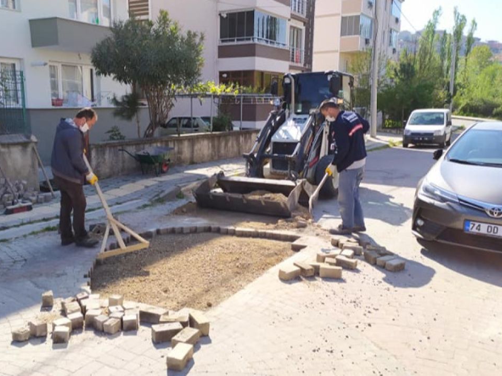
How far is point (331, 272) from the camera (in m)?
5.26
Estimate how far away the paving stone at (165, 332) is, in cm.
385.7
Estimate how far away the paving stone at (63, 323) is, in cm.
403.9
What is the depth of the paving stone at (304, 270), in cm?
527.7
